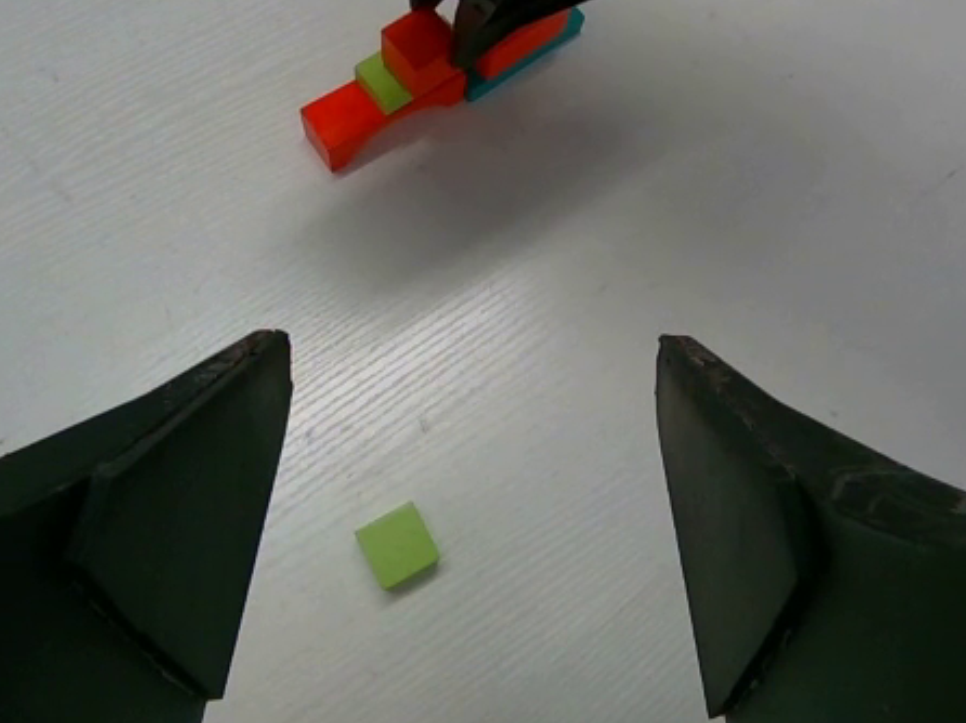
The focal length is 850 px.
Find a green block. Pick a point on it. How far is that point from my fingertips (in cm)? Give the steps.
Where the fingertips would meet: at (468, 353), depth ≈ 14.9 cm
Green block: at (397, 546), depth ≈ 33.0 cm
Forward = object depth − fingertip depth = 33.0 − 14.9 = 18.1 cm
Right of the fingertips ≈ -3.4 cm
Down from the fingertips ≈ 9.6 cm
Straight-line distance = √(forward² + right² + down²) = √(18.1² + (-3.4)² + 9.6²) = 20.8 cm
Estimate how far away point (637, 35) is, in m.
0.446
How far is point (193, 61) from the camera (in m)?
0.412
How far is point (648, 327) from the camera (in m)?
0.393
